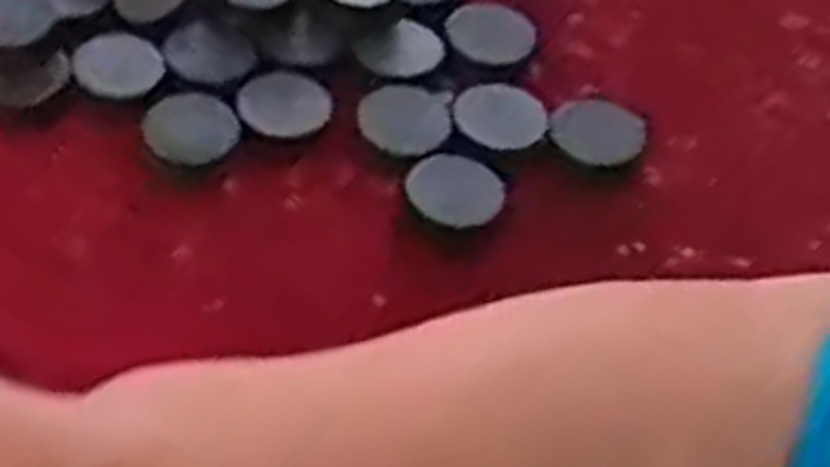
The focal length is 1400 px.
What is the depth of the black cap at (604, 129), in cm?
48.5
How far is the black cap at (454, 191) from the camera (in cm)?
46.3
